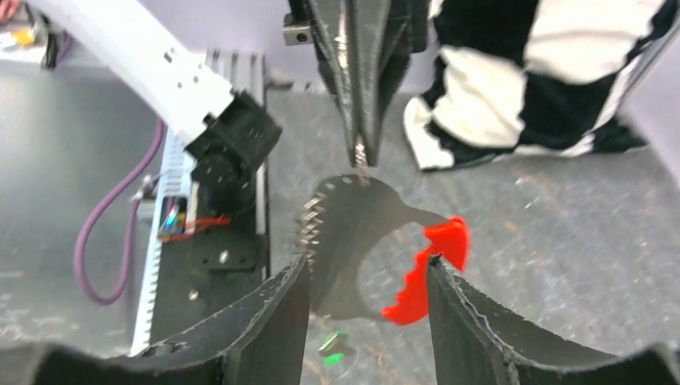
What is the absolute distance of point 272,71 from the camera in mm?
757

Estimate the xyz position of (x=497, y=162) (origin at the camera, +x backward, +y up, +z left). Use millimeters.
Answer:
(-690, 48, -251)

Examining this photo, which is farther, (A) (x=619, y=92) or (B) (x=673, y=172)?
(B) (x=673, y=172)

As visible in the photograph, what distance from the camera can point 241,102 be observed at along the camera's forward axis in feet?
1.503

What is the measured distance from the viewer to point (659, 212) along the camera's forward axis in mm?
673

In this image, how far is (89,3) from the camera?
0.388 m

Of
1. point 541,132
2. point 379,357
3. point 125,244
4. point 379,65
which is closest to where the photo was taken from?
point 379,65

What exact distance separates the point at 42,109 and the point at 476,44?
58.2 centimetres

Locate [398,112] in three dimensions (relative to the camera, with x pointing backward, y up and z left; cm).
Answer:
(-72.8, 13.1, -9.8)

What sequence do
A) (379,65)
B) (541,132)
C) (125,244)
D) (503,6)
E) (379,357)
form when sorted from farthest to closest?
(541,132)
(503,6)
(125,244)
(379,357)
(379,65)

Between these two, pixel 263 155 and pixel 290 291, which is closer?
pixel 290 291

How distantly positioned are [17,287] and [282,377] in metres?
0.472

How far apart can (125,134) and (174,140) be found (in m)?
0.061

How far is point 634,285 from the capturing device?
57.3 centimetres

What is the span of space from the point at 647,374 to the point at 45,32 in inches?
32.41

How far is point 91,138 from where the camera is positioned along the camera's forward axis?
23.35 inches

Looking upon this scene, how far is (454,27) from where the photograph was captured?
0.609 meters

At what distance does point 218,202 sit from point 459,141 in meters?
0.364

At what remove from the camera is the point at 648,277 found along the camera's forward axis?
1.915ft

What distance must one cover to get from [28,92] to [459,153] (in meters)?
0.602

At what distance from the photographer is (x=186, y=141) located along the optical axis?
447 mm

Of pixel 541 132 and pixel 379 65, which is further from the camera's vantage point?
pixel 541 132

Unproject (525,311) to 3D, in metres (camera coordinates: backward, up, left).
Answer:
(-0.522, -0.147, -0.229)
